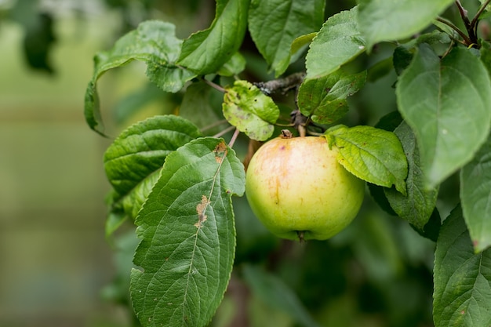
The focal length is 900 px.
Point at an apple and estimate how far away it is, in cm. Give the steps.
Pixel: (302, 188)
Opposite edges: (249, 163), (355, 215)
Span in the image = √((355 - 249)² + (215 - 163)²) = 118 px
Actual span ≈ 6.4 cm
Depth = focal length × actual span / span in the image = 900 × 6.4 / 118 = 48.8 cm
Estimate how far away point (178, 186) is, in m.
0.482
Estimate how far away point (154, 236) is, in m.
0.479
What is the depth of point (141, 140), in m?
0.523
